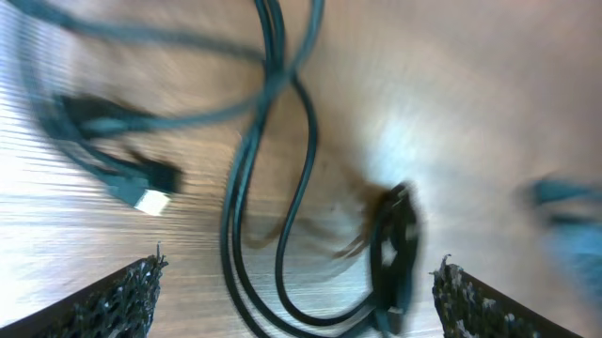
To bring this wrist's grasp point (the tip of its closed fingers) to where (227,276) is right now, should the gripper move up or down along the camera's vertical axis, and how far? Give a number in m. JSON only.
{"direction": "down", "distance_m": 0.040}

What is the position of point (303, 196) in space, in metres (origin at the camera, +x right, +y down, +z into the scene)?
(0.001, 0.019, 0.220)

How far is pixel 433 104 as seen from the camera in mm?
253

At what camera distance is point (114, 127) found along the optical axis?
15.8 cm

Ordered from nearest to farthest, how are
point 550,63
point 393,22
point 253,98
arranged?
point 253,98 < point 393,22 < point 550,63

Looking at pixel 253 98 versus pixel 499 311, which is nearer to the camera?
pixel 499 311

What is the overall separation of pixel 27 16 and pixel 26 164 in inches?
2.66

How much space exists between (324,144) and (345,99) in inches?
1.38

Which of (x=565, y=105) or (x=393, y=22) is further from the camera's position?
(x=565, y=105)

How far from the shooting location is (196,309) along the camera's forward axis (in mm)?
206

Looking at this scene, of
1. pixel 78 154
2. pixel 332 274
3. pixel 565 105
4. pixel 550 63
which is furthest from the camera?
pixel 565 105

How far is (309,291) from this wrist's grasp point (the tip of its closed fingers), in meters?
0.17

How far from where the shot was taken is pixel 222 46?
17.1 centimetres

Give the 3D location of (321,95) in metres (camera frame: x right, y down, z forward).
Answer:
(0.013, -0.050, 0.206)

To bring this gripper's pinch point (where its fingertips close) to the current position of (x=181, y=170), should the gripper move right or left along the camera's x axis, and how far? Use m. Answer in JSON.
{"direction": "left", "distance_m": 0.070}

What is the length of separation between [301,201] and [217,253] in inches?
2.63

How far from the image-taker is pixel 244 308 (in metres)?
0.22

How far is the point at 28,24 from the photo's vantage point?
134 mm

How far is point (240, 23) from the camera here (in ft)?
0.56

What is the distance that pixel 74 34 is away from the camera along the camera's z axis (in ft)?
0.46

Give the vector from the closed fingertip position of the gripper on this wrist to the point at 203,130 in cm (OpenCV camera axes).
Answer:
(-5.6, -5.6, 8.3)

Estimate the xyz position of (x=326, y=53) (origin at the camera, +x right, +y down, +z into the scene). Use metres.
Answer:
(0.016, -0.076, 0.200)

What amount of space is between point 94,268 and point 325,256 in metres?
0.16

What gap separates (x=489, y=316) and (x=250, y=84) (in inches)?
6.30

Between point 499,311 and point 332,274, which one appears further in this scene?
point 332,274

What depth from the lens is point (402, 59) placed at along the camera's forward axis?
22.8 cm

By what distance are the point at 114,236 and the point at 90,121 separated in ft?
0.21
